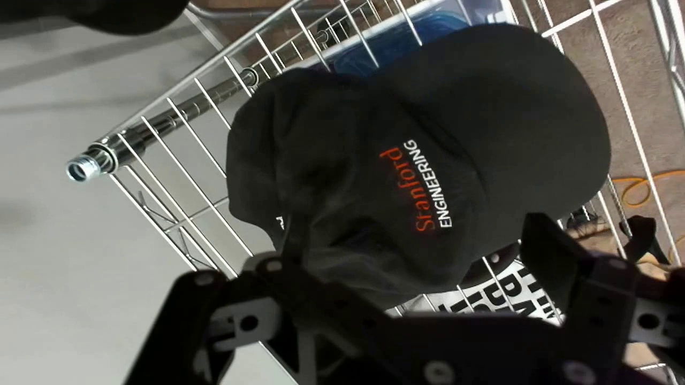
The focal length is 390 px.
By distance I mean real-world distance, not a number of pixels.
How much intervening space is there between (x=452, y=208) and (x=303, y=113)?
0.106 m

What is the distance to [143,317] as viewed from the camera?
0.600m

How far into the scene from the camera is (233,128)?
0.277 meters

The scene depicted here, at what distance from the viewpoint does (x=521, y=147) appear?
0.733 feet

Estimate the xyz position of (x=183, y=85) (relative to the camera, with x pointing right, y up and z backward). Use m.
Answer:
(-0.118, 0.079, -0.287)

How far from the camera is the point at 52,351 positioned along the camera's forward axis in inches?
19.58

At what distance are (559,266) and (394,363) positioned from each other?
8.8 centimetres

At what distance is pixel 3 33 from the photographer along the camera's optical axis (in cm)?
53.3

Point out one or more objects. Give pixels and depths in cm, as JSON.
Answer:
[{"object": "black cap", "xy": [417, 160], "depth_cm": 22.7}]

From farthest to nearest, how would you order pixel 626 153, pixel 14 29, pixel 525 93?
pixel 626 153
pixel 14 29
pixel 525 93

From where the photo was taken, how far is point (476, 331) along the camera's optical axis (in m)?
0.091

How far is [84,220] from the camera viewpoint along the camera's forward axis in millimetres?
617

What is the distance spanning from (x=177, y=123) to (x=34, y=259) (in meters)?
0.326

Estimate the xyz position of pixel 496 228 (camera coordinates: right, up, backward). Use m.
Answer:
(0.096, -0.023, -0.250)

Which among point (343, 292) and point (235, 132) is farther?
point (235, 132)

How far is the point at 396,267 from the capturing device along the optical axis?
25.7cm

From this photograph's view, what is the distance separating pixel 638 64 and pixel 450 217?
3.928 ft

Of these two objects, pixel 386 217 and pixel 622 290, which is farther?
pixel 386 217
